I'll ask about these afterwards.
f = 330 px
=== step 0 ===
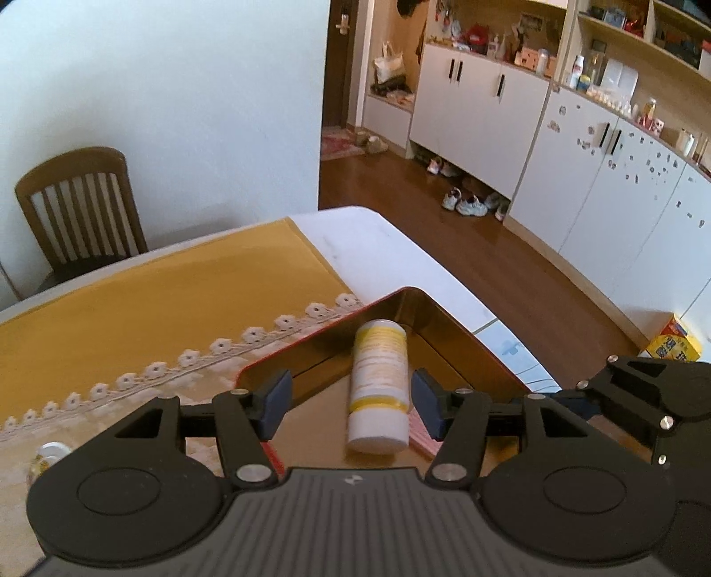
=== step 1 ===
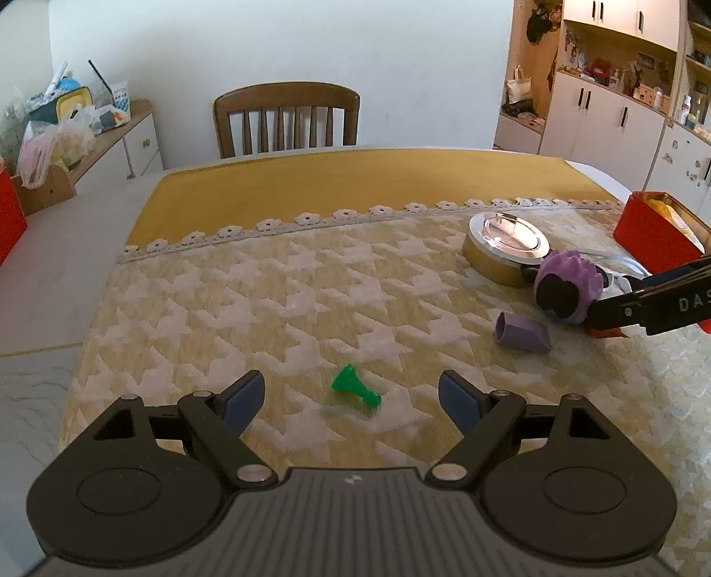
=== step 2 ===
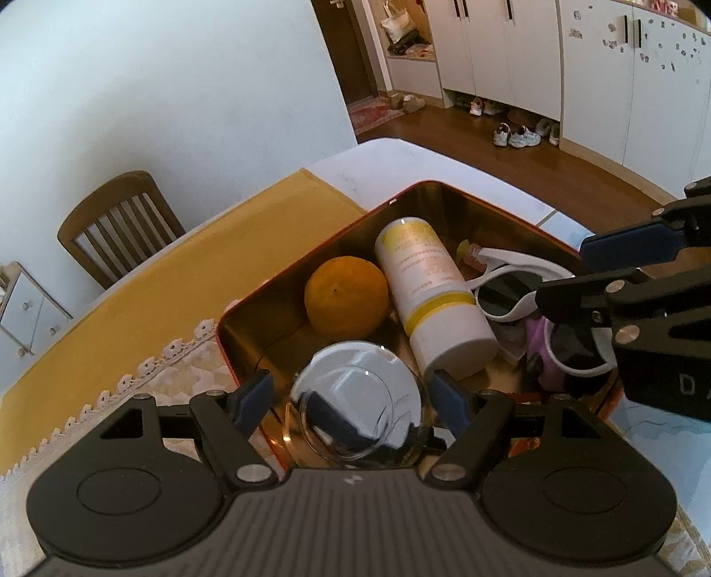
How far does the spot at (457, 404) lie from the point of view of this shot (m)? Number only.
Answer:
0.106
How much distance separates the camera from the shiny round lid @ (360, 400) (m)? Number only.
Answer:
0.138
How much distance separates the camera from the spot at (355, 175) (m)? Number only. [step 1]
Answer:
0.360
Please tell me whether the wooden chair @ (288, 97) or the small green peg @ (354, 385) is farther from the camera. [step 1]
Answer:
wooden chair
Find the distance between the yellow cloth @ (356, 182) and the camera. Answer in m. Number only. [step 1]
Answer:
0.348
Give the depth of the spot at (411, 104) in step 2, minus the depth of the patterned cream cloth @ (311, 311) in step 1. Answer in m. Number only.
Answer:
1.998
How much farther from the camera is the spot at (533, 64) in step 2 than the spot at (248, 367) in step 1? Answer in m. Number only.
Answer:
1.096
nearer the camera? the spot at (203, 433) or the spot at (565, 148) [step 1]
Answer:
spot at (203, 433)
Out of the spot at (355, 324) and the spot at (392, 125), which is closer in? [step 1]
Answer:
spot at (355, 324)
